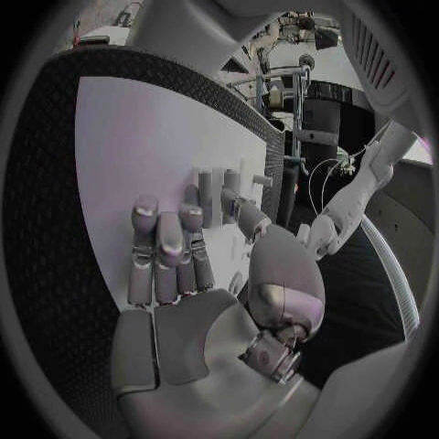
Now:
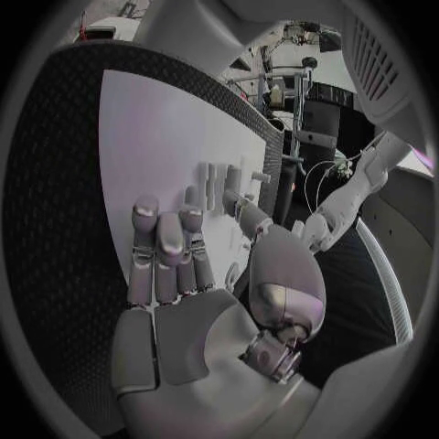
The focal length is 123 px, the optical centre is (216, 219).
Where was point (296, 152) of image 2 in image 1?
[298, 152]
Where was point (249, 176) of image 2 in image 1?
[250, 179]
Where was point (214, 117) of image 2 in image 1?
[208, 118]
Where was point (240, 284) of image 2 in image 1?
[245, 292]
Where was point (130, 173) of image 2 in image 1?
[114, 185]
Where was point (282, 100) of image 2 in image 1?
[281, 100]
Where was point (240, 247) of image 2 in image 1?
[244, 255]
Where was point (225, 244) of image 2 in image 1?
[227, 254]
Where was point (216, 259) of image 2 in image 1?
[217, 270]
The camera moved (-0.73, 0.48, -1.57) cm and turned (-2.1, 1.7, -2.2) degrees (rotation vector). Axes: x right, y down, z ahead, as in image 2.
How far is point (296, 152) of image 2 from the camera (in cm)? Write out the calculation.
In image 1: (298, 152)
Lens distortion: too large to triangulate
Depth by eye ≈ 84.5 cm
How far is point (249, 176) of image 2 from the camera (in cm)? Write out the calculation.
In image 1: (250, 179)
Lens distortion: too large to triangulate
Depth by eye ≈ 26.6 cm
